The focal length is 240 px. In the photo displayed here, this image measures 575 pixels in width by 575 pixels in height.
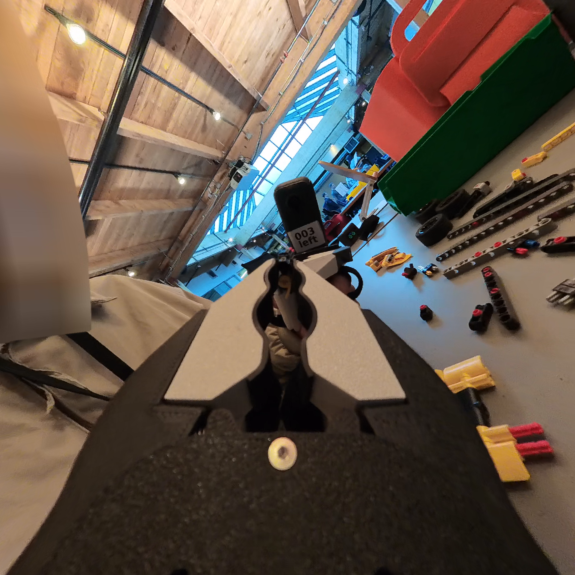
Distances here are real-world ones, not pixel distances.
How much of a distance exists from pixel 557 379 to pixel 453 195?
1.075ft

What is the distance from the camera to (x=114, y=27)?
2.22 m

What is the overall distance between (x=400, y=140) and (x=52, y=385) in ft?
3.13

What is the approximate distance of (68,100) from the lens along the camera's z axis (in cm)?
230.1

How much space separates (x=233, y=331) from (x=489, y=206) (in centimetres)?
33.6

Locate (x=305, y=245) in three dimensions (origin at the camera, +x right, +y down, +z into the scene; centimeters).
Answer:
(2.2, -5.1, 29.6)

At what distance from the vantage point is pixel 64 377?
0.25 meters

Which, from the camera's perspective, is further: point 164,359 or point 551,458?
point 551,458

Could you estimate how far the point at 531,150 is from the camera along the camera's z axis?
316 millimetres

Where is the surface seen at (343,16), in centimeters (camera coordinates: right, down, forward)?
(89.6, -437.3, 389.0)

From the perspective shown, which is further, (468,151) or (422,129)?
(422,129)

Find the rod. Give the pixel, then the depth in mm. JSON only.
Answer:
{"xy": [492, 252], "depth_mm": 217}

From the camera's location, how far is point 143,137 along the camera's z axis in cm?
296.1

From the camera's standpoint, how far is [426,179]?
431 mm

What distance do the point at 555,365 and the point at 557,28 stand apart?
1.621 ft

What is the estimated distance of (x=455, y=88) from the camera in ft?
1.76

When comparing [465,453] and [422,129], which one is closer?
[465,453]

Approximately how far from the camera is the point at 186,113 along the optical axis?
3595 mm

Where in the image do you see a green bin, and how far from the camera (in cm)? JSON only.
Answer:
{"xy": [482, 140], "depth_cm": 39.4}
